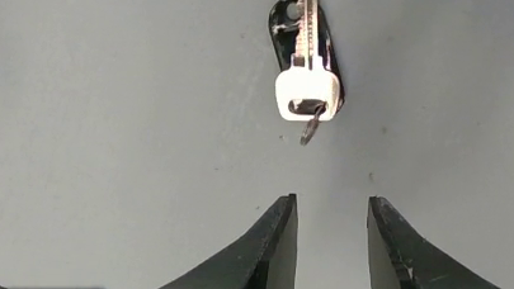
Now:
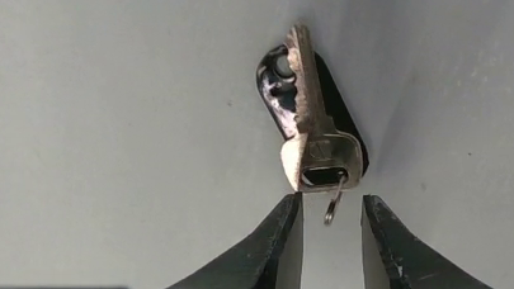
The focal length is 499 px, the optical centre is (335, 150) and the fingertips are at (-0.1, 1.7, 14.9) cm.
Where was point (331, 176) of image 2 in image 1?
[312, 108]
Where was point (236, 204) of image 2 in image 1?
[229, 125]
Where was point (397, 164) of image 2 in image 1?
[367, 107]
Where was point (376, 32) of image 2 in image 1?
out of view
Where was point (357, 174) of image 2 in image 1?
[333, 108]
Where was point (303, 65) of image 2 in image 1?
[307, 14]
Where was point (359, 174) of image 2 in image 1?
[335, 109]
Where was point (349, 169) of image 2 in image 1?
[327, 103]
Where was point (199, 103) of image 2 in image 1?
[218, 32]
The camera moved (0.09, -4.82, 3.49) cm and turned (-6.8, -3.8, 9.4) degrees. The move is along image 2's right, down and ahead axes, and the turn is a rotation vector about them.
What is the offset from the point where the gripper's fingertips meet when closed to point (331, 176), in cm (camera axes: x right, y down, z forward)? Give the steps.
Match in image 1: (312, 108)
Lens distortion: small
Without the rotation = (312, 108) rotated by (6.8, 3.8, -9.4) degrees = (333, 50)
Shift in y = 50 - 176 = -126 px
Pixels from centre = 50 - 150 = -100 px
Depth = (focal length * move down - pixels from centre * move ahead) / shift = (499 * (-4.82) - (-100) * 3.49) / (-126) = (-2405.18 - (-349)) / (-126) = -2056.18 / (-126) = 16.3 cm
Right of the camera = (x - centre x) * depth / focal length = (331 - 335) * 16.3 / 499 = -0.1 cm
Down from the camera = (y - centre y) * depth / focal length = (176 - 150) * 16.3 / 499 = 0.8 cm
From the fingertips = (right, down, depth) - fingertips = (-0.1, 0.8, 16.3) - (-0.1, 1.7, 14.9) = (0.0, -0.9, 1.4) cm
Is that point where the fingertips would close? maybe
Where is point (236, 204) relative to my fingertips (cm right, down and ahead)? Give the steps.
Match in image 1: (229, 125)
Lens distortion: small
Without the rotation = (229, 125) rotated by (6.8, 3.8, -9.4) degrees = (255, 81)
Shift in y = 81 - 204 = -123 px
Pixels from centre = 81 - 150 = -69 px
Depth = (focal length * move down - pixels from centre * move ahead) / shift = (499 * (-4.82) - (-69) * 3.49) / (-123) = (-2405.18 - (-240.81)) / (-123) = -2164.37 / (-123) = 17.6 cm
Right of the camera = (x - centre x) * depth / focal length = (236 - 335) * 17.6 / 499 = -3.5 cm
Down from the camera = (y - centre y) * depth / focal length = (204 - 150) * 17.6 / 499 = 1.9 cm
From the fingertips = (right, down, depth) - fingertips = (-3.5, 1.9, 17.6) - (-0.1, 1.7, 14.9) = (-3.4, 0.2, 2.7) cm
Is that point where the fingertips would close? no
